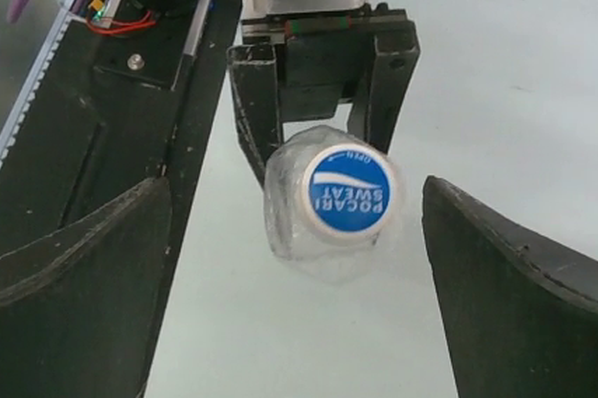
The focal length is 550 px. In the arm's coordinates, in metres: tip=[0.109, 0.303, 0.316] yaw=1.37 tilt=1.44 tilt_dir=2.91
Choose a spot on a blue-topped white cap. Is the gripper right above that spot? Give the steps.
Blue-topped white cap: at (350, 187)
Going straight down, the gripper lands at: (193, 358)
Gap right in the image ~ 0.020 m
Gap up in the image ~ 0.007 m
Image right, in the arm's axes = (cos(yaw), sin(yaw)) = (cos(1.37), sin(1.37)) = (0.199, 0.980)
Image up, in the arm's axes = (-sin(yaw), cos(yaw)) = (-0.980, 0.199)
Move = gap right * image right + gap up * image up = 0.020 * (0.199, 0.980) + 0.007 * (-0.980, 0.199) = (-0.003, 0.021) m
Goal = tip + move = (0.109, 0.303) + (-0.003, 0.021) = (0.106, 0.324) m
Distance to move = sqrt((-0.003)**2 + 0.021**2) = 0.021 m
Lined up (within 0.02 m)? 0.021 >= 0.02, so no
